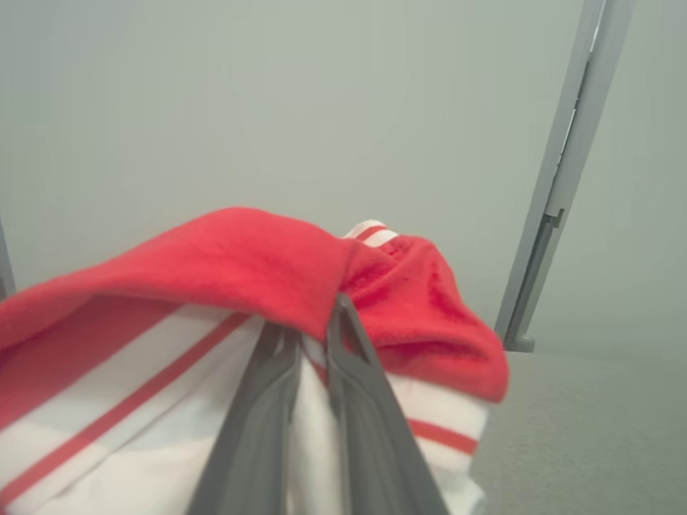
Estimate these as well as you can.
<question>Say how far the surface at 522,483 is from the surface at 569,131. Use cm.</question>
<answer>60.0 cm</answer>
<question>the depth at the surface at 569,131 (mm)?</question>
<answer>694 mm</answer>
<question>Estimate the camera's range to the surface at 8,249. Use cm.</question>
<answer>71.9 cm</answer>
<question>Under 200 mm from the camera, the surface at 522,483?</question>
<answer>No</answer>
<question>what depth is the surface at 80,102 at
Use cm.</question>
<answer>63.6 cm</answer>
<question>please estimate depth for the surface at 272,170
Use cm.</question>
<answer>69.2 cm</answer>
